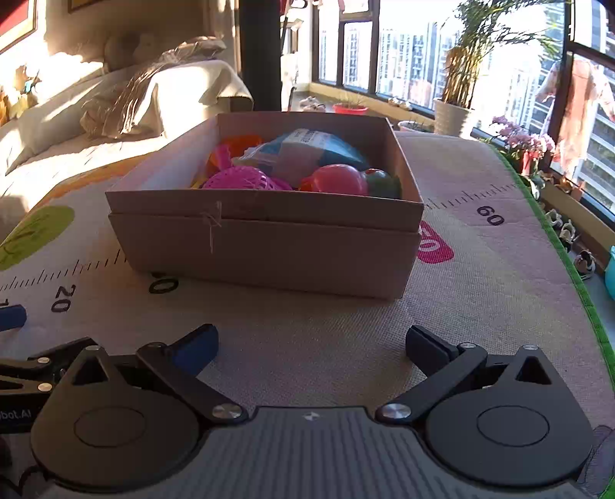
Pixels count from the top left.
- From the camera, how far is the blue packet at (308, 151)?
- Approx. 22.9 cm
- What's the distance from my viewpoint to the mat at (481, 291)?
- Approx. 17.8 cm
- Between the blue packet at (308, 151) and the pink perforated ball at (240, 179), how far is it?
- Approx. 7.5 cm
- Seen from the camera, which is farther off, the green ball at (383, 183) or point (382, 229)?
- The green ball at (383, 183)
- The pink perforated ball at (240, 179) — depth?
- Approx. 18.1 cm
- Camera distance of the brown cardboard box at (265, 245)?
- Approx. 15.7 cm
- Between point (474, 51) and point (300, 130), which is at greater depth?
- Point (474, 51)
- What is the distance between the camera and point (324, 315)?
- Approx. 16.7 cm
